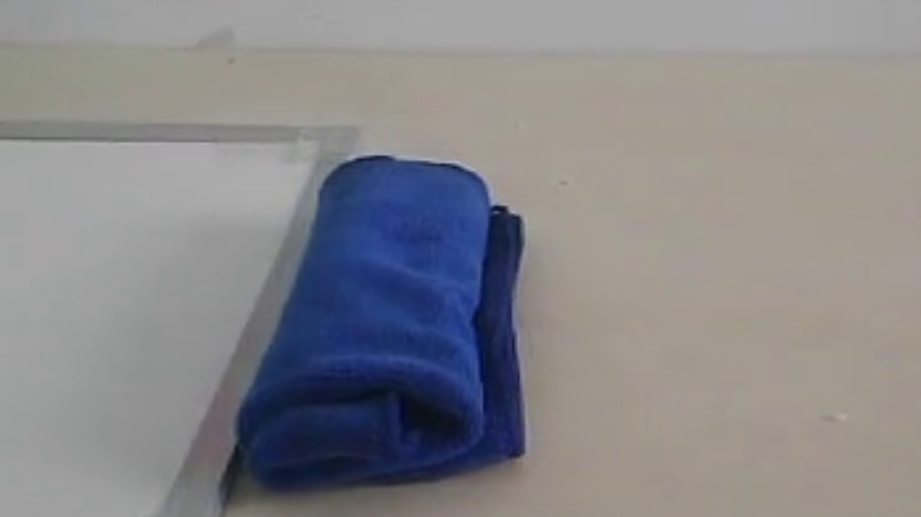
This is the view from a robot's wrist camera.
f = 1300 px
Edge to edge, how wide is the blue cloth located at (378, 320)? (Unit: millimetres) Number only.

80

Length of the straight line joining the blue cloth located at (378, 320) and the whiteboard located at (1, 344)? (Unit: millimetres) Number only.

149

